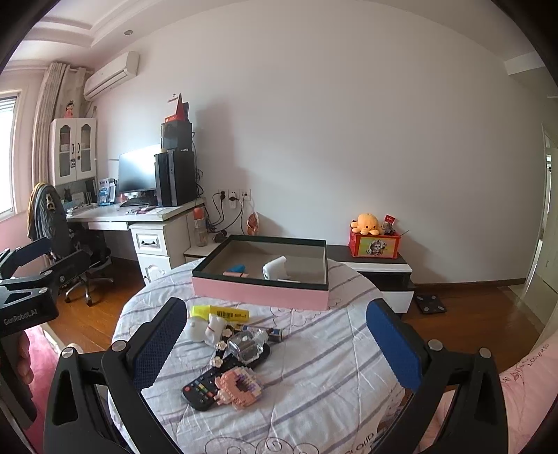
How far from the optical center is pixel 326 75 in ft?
3.807

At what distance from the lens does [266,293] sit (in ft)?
1.317

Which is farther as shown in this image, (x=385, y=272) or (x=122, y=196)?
(x=122, y=196)

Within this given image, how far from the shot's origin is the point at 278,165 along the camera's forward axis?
4.685 ft

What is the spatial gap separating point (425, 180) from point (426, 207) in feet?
0.671

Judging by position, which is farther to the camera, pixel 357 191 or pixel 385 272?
pixel 357 191

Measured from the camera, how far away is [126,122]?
1.482m

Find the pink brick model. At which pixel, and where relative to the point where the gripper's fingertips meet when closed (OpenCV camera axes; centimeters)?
(239,388), offset (-4.4, 14.5, 8.5)

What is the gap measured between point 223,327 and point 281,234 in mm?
1296

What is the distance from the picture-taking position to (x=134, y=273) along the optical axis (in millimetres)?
1841

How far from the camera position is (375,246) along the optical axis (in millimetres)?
1280

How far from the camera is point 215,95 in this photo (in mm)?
1320

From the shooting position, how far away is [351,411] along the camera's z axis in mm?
185

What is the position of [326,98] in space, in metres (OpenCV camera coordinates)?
(0.356, -0.967, 1.220)

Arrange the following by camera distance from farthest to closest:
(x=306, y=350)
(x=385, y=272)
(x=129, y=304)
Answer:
(x=385, y=272)
(x=129, y=304)
(x=306, y=350)

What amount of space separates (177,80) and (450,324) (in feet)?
9.444

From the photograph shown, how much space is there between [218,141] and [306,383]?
5.147ft

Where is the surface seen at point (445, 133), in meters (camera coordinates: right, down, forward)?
(1.307, -0.810, 1.109)
